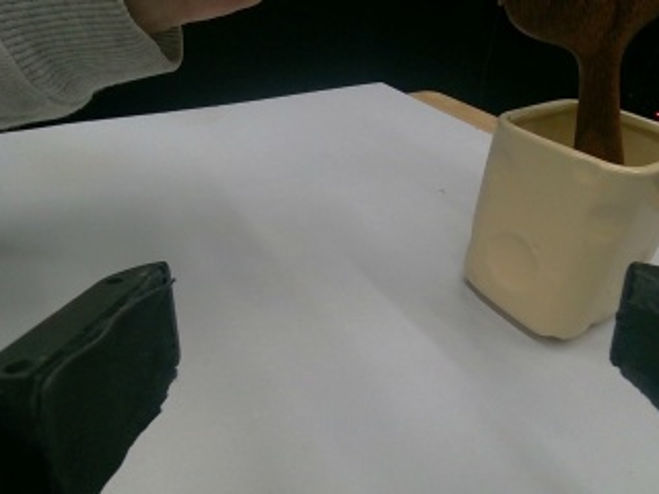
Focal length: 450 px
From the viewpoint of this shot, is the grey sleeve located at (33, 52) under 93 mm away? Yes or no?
no
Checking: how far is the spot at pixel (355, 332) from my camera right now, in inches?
The depth is 9.9 in.
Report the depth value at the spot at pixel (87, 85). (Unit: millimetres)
Around 220 mm.
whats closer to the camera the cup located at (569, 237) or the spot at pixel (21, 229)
That would be the cup located at (569, 237).
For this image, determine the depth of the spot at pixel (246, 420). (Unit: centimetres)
20.6 cm from the camera.
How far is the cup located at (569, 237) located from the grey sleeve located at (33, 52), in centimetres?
Close to 25.5 cm.
